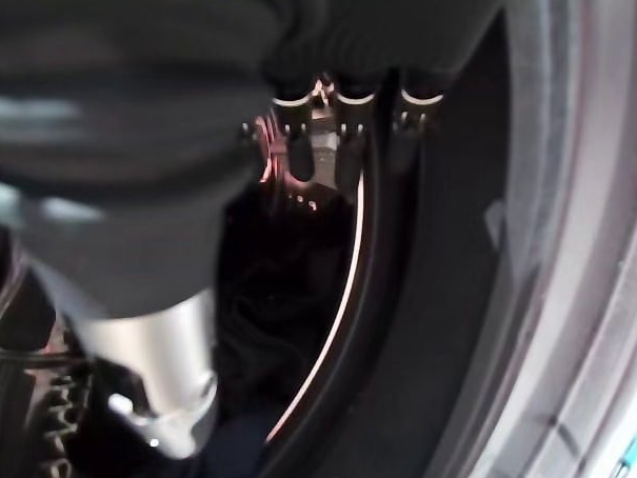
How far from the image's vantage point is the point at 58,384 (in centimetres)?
13.9

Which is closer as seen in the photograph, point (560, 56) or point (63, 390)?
point (560, 56)

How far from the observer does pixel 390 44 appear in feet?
0.229

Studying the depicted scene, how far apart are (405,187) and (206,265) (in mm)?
92

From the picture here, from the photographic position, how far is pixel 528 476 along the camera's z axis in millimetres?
119

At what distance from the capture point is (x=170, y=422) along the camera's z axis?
0.088 metres

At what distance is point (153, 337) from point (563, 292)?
0.118m

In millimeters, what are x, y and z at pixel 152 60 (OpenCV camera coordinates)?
(-23, -25, 48)

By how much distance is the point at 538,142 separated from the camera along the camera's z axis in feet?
0.313

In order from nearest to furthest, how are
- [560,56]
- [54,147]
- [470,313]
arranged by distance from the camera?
[54,147] < [560,56] < [470,313]

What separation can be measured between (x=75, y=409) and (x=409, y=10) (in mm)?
189

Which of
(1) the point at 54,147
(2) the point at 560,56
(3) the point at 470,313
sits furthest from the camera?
(3) the point at 470,313

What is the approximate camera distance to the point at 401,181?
0.450ft

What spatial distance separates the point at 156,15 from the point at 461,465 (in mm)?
151

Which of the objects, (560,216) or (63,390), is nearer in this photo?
(560,216)

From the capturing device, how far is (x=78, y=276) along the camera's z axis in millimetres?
61

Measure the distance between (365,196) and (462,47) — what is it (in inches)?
2.86

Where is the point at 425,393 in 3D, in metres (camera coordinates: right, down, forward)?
(0.043, 0.062, 0.131)

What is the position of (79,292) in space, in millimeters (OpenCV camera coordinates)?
(-46, 10, 63)

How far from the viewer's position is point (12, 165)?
4.9 cm

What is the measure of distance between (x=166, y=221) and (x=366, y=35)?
0.171 feet

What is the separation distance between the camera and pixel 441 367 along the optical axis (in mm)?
130
